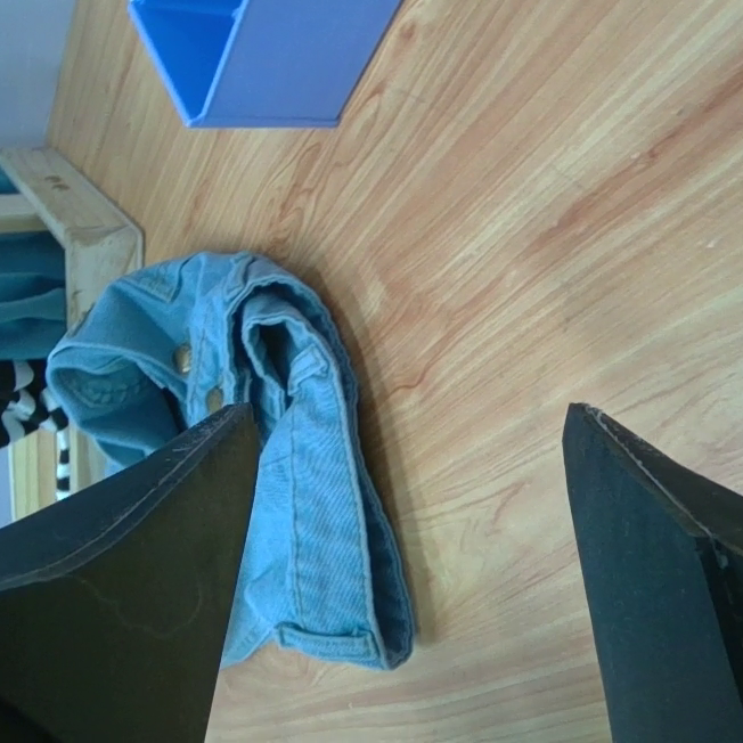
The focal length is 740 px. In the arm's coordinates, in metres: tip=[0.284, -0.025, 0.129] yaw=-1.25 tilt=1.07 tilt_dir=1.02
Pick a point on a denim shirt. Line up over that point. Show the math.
Denim shirt: pixel (291, 435)
Going straight down, the gripper lands at: (701, 350)
Offset right in the image ≈ -0.197 m
Offset up in the image ≈ -0.064 m
Image right, in the arm's axes = (cos(yaw), sin(yaw)) = (cos(-1.25), sin(-1.25)) = (0.315, -0.949)
Image up, in the arm's axes = (-sin(yaw), cos(yaw)) = (0.949, 0.315)
Move = offset right × image right + offset up × image up = -0.197 × (0.315, -0.949) + (-0.064) × (0.949, 0.315) = (-0.123, 0.167) m
Goal = tip + move = (0.284, -0.025) + (-0.123, 0.167) = (0.161, 0.142) m
Distance to move = √((-0.123)² + 0.167²) = 0.207 m
Lined up before moving (within 0.02 m)? 0.207 ≥ 0.02, so no
